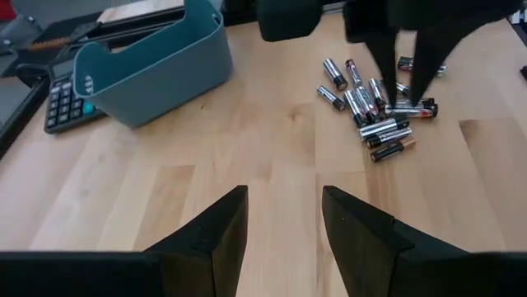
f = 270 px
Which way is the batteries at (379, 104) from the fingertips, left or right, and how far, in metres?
Should be 0.112 metres right.
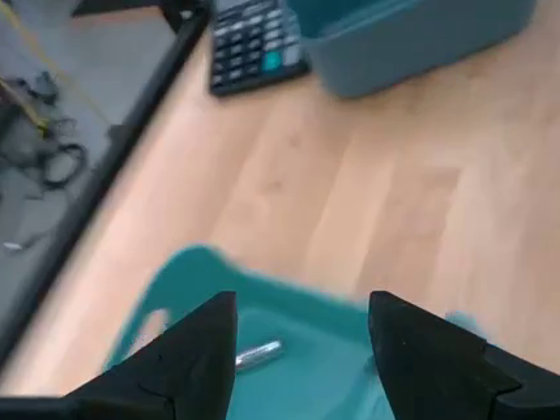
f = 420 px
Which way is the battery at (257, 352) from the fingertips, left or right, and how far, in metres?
Should be 0.020 metres left.
